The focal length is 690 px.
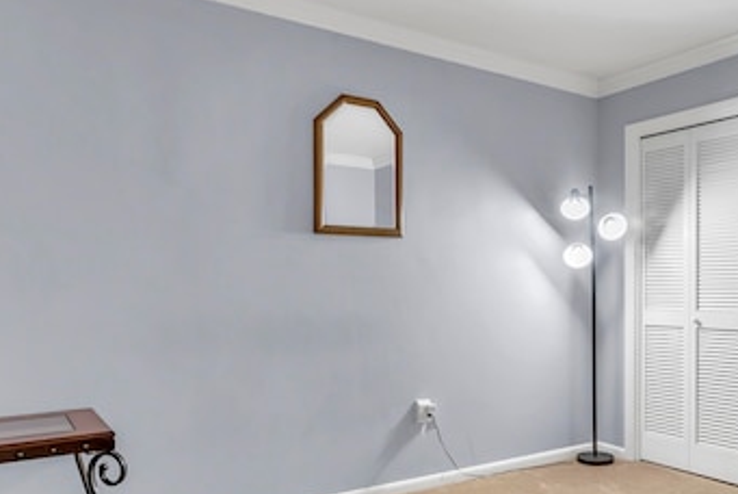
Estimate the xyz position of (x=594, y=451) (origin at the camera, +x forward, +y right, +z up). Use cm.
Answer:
(413, 142, -129)

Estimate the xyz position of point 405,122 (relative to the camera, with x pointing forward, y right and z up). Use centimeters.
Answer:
(373, 21, 66)

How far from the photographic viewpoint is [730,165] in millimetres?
3562

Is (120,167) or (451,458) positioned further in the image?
(451,458)

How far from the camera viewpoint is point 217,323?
3.19 meters

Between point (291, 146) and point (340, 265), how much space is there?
618 millimetres

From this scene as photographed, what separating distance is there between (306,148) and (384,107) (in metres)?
0.51

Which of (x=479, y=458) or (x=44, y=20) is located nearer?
(x=44, y=20)

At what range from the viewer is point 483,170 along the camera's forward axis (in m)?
3.97

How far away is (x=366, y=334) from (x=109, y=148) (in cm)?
143

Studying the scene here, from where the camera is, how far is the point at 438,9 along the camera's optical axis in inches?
137

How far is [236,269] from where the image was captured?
3.25 m

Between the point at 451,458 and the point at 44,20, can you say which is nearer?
the point at 44,20

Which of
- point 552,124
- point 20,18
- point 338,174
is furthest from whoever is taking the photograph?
point 552,124

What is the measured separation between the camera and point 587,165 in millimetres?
4384

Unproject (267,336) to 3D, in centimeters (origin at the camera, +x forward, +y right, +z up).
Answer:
(330, -45, -42)

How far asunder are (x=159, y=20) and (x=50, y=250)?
106 cm

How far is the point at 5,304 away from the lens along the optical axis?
2.81 m

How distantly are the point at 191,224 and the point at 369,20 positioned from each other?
1379 mm

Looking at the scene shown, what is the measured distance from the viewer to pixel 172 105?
3.15m

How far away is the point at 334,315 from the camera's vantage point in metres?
3.48

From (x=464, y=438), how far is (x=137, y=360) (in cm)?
177

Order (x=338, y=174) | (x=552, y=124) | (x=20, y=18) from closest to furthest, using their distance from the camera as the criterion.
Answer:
(x=20, y=18) → (x=338, y=174) → (x=552, y=124)
